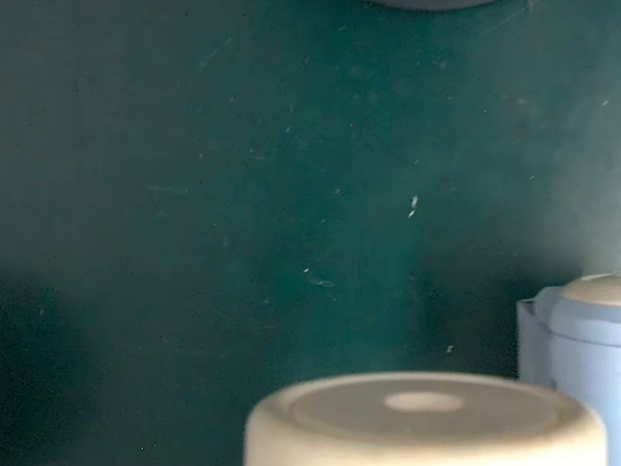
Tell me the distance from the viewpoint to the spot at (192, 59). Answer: ~25.2 centimetres
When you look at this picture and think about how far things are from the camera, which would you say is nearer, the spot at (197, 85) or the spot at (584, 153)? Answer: the spot at (584, 153)
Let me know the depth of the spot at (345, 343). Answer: ~23.7 centimetres
